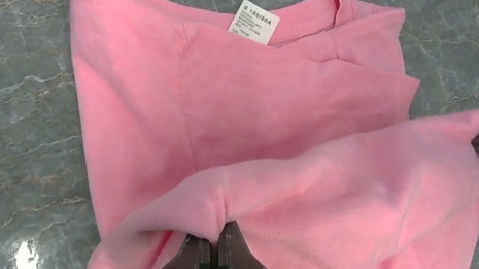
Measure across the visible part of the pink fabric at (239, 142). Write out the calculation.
True size ~ 23.0 cm
Endpoints: (83, 135), (475, 154)
Apparent size = sqrt((475 - 83)**2 + (154 - 135)**2) = 392 px
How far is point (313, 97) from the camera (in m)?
0.298
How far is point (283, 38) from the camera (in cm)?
30.1
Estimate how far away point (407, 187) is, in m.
0.187
